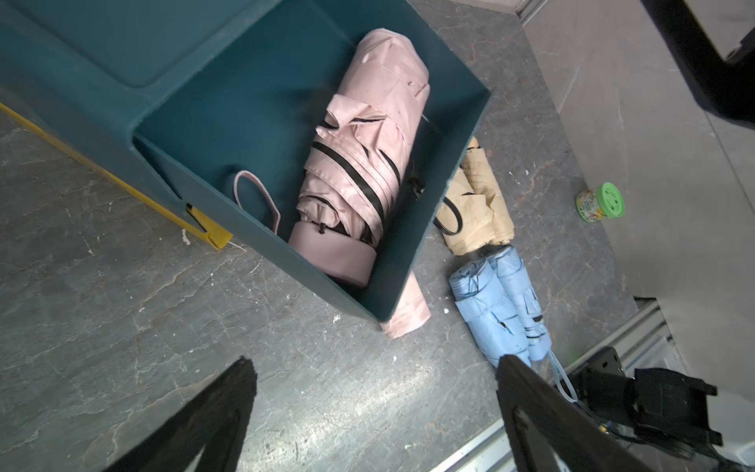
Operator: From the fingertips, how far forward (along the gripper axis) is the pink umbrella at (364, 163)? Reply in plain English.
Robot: 9.8 cm forward.
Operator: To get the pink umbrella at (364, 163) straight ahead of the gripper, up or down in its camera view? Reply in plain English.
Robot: Up, as the camera sees it.
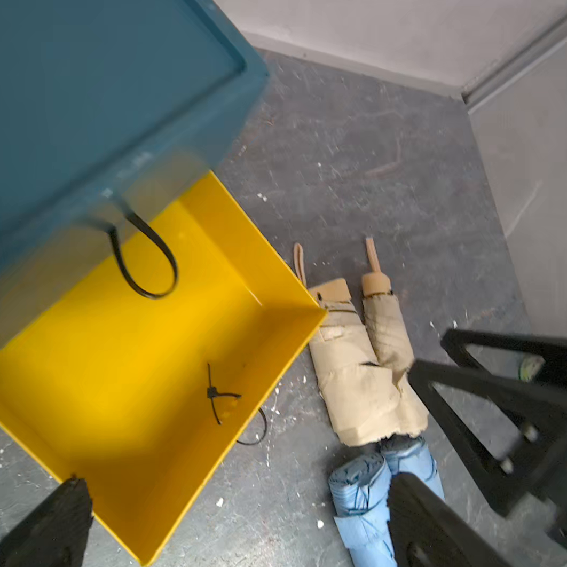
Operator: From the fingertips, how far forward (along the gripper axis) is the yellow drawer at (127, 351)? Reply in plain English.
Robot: 15.4 cm forward.
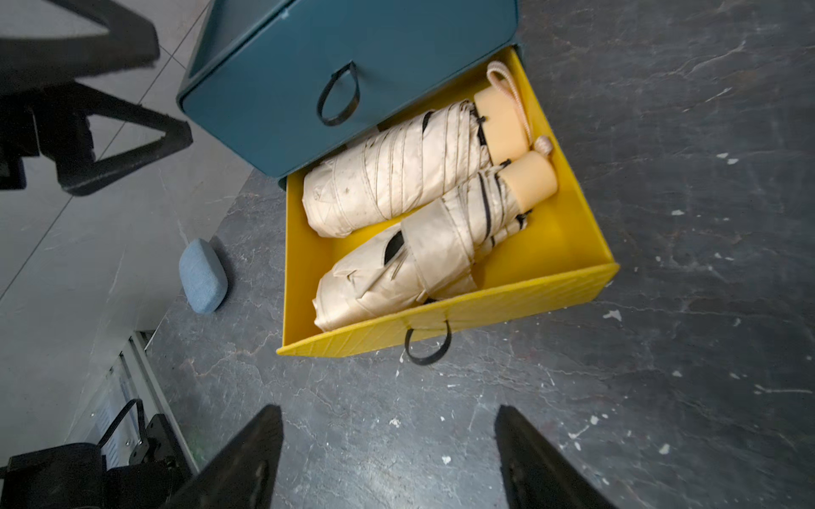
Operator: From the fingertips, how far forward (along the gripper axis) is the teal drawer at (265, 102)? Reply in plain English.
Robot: 12.7 cm forward.
